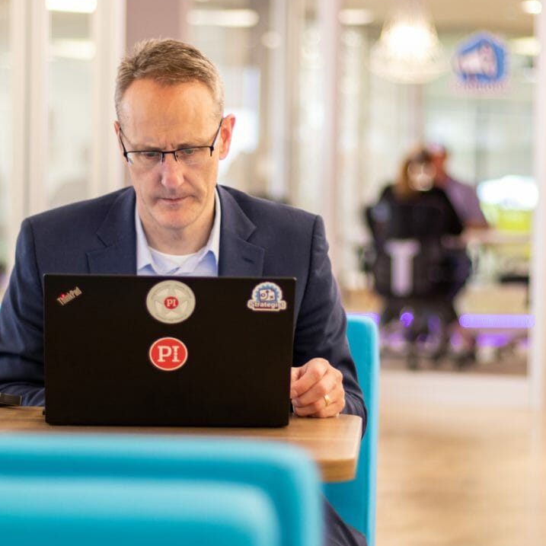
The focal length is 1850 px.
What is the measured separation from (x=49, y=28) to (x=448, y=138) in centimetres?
992

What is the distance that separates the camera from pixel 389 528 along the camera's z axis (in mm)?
6604

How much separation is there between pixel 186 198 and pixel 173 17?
351cm

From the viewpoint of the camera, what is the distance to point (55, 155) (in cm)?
637

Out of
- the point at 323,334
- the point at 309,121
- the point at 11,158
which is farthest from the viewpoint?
the point at 309,121

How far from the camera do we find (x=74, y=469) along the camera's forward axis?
1.54m

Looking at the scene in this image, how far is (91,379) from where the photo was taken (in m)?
2.53

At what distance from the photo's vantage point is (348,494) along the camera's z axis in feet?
11.5

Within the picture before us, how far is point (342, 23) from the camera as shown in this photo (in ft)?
38.2

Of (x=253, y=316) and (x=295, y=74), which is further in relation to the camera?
(x=295, y=74)

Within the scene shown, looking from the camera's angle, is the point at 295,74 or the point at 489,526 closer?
the point at 489,526

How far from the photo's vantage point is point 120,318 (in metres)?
2.47

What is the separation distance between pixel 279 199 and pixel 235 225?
33.2 feet

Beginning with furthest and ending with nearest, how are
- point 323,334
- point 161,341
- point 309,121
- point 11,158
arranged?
1. point 309,121
2. point 11,158
3. point 323,334
4. point 161,341

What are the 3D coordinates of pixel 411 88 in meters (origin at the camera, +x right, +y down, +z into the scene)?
(1.19, -1.58, 15.93)

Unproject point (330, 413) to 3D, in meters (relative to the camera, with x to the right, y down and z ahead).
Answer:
(0.09, 0.22, 2.87)

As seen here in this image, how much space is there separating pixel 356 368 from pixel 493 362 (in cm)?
897

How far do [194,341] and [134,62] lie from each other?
33.0 inches

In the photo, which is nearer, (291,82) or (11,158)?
(11,158)

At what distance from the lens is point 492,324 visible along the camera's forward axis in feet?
42.7

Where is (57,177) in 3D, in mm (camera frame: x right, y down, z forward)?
(-744, -331, 6397)

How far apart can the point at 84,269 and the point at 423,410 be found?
7.94m

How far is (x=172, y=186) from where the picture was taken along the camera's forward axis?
10.4 ft
